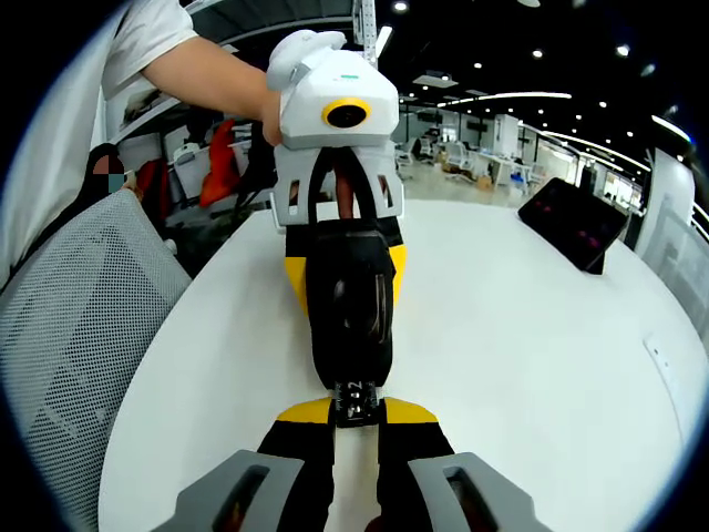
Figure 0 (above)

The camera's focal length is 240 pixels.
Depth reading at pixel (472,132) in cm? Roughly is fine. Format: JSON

{"answer_cm": 422}

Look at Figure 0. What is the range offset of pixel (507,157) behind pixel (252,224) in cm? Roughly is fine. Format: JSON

{"answer_cm": 330}

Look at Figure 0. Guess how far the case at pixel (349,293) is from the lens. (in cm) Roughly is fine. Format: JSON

{"answer_cm": 11}

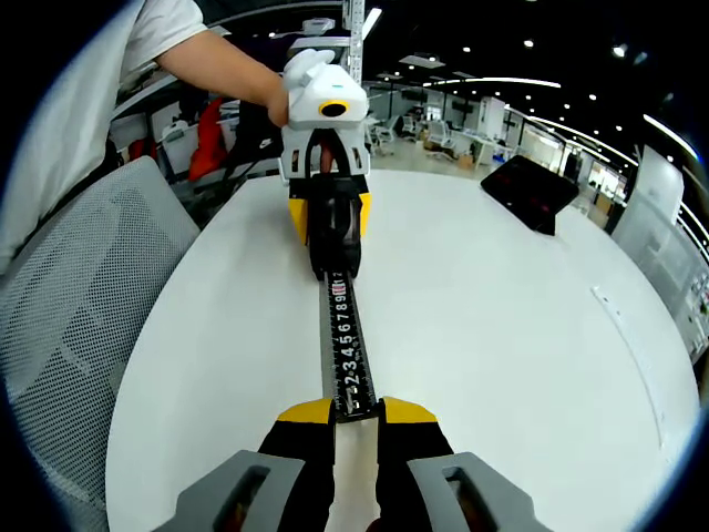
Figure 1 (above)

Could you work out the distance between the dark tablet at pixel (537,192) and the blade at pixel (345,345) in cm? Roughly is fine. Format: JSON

{"answer_cm": 48}

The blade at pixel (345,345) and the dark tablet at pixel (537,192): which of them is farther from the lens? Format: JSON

{"answer": "dark tablet"}

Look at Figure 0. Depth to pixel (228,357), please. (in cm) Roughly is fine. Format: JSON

{"answer_cm": 16}

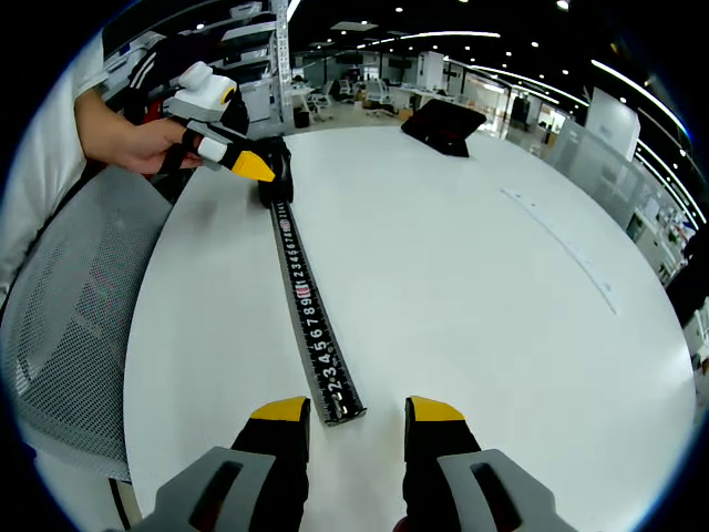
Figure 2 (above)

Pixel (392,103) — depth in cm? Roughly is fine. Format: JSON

{"answer_cm": 366}

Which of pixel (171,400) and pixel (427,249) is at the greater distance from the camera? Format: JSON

{"answer": "pixel (427,249)"}

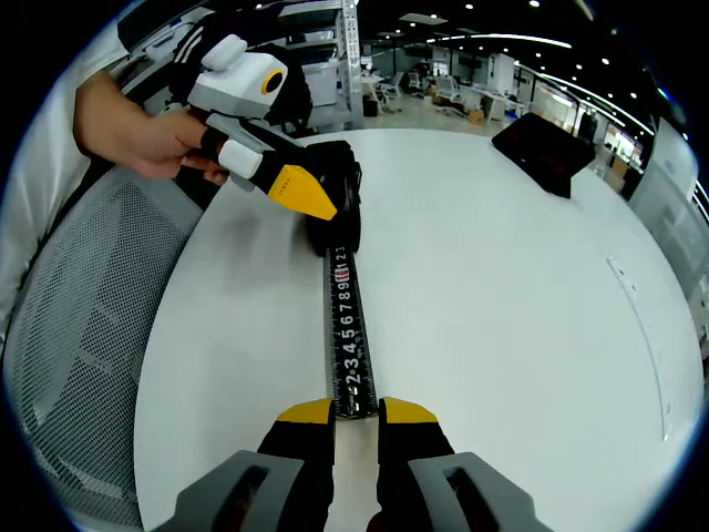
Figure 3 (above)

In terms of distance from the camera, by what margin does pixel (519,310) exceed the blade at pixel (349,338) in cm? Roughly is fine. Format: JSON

{"answer_cm": 3}

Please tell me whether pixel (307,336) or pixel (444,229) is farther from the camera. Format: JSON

{"answer": "pixel (444,229)"}

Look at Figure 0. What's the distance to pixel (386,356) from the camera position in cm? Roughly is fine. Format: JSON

{"answer_cm": 12}

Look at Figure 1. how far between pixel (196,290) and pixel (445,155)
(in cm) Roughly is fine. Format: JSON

{"answer_cm": 480}

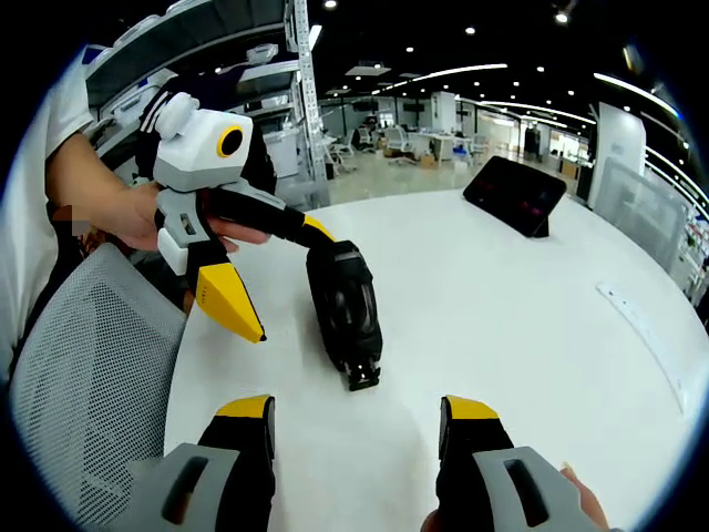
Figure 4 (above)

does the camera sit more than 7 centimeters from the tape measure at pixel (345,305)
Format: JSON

{"answer": true}

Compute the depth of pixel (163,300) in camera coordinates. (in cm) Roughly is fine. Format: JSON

{"answer_cm": 23}

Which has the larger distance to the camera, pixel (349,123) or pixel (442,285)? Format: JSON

{"answer": "pixel (349,123)"}

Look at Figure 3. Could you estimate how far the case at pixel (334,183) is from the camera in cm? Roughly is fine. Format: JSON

{"answer_cm": 17}

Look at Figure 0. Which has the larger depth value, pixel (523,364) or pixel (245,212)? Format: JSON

{"answer": "pixel (245,212)"}

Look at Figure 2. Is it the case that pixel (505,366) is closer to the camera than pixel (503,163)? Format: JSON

{"answer": true}

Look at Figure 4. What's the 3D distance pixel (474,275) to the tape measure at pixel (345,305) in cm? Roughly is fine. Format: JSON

{"answer_cm": 19}

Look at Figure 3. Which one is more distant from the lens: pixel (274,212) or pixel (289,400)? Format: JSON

{"answer": "pixel (274,212)"}

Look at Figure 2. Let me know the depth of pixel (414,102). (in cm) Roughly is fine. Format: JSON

{"answer_cm": 353}

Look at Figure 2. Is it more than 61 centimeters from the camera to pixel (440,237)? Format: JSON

{"answer": false}

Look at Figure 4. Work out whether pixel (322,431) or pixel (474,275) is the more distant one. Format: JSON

{"answer": "pixel (474,275)"}

